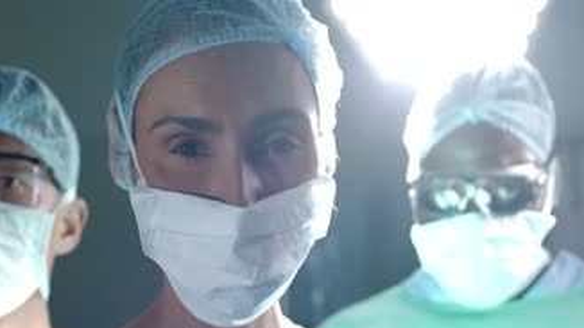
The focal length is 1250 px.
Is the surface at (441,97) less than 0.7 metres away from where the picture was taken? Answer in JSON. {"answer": false}
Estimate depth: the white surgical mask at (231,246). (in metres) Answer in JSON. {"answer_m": 0.966}
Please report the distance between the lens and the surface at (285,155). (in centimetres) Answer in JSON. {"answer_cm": 99.5}
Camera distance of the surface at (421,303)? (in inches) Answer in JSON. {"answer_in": 54.9}
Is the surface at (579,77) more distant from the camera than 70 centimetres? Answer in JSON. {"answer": true}
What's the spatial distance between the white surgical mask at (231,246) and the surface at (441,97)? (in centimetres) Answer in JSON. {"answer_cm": 46.8}
